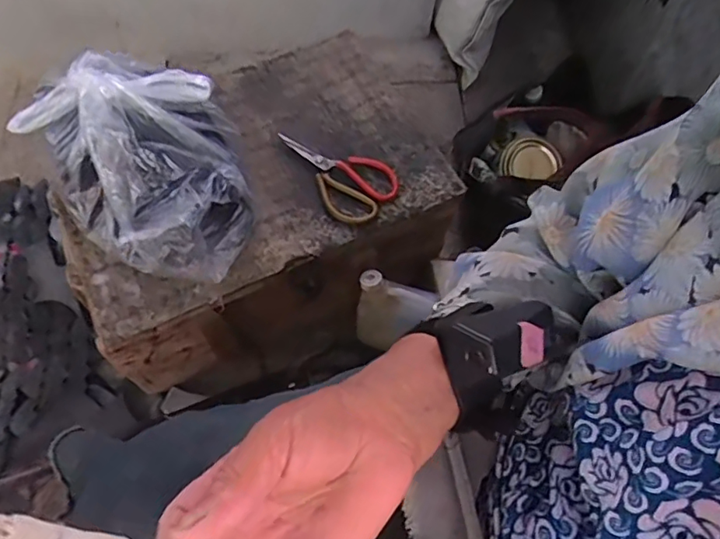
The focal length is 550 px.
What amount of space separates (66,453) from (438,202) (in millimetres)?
470

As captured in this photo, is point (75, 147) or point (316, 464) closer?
point (316, 464)

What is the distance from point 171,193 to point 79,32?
0.640 m

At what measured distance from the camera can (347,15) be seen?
3.008 feet

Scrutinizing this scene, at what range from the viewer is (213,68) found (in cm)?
105.4

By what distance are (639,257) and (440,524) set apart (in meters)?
0.205

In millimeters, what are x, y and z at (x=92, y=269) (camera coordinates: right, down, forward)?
(-309, 0, 634)

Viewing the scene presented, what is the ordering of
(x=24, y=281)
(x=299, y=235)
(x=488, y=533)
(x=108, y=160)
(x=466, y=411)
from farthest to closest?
(x=24, y=281) → (x=299, y=235) → (x=108, y=160) → (x=488, y=533) → (x=466, y=411)

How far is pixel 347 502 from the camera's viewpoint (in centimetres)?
25.4

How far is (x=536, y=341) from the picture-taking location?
0.888 ft

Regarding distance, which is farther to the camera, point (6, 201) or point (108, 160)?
point (6, 201)

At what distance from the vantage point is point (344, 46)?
0.782 meters

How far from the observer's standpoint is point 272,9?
3.054ft

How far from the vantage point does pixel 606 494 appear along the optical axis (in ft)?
0.870

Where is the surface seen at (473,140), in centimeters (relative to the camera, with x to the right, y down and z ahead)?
(17.0, -19.4, 82.1)

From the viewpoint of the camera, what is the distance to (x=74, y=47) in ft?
3.355

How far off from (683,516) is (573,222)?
0.160 m

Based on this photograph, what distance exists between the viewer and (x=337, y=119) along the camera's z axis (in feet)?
2.416

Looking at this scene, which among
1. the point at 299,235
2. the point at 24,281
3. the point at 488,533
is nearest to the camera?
the point at 488,533

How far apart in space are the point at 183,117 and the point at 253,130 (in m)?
0.147

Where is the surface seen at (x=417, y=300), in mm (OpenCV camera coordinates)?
(74, 40, 701)

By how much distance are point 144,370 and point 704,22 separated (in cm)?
77.5

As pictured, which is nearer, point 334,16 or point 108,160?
point 108,160
